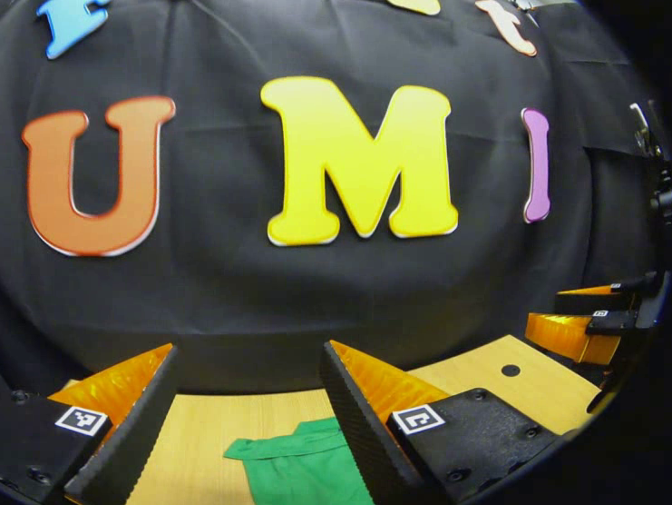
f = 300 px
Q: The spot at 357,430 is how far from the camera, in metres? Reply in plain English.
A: The range from the camera to the spot at 357,430 is 0.08 m.
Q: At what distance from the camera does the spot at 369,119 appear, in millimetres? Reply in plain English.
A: The range from the camera to the spot at 369,119 is 400 mm.
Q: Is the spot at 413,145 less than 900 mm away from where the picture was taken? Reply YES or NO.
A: YES
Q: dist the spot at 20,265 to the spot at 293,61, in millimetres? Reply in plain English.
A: As the crow flies, the spot at 20,265 to the spot at 293,61 is 616 mm.
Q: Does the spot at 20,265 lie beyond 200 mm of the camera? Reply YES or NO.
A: YES
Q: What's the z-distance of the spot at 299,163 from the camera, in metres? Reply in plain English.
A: From the lens, the spot at 299,163 is about 0.38 m away.
